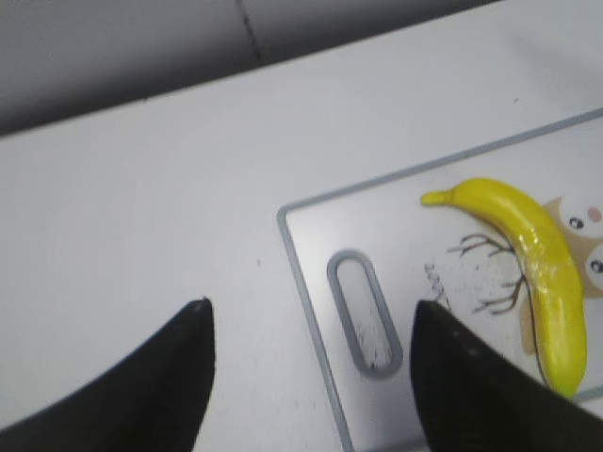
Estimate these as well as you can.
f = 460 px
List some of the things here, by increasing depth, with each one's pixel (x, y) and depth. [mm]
yellow banana: [552, 276]; 349 mm
white cutting board: [407, 244]; 395 mm

